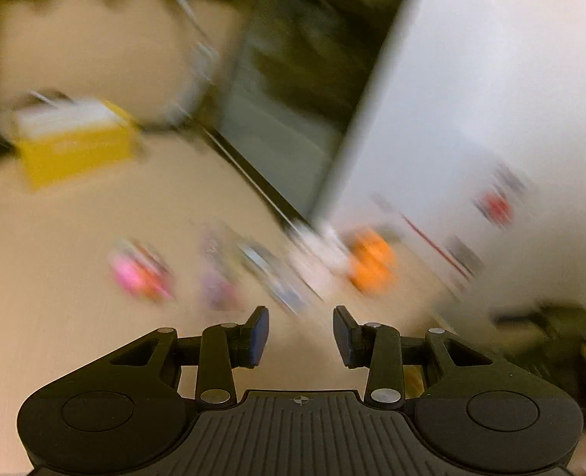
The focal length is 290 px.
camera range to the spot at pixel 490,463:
3 centimeters
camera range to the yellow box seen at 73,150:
28 centimeters
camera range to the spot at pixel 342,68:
28 centimeters
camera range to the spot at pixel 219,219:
33 centimeters
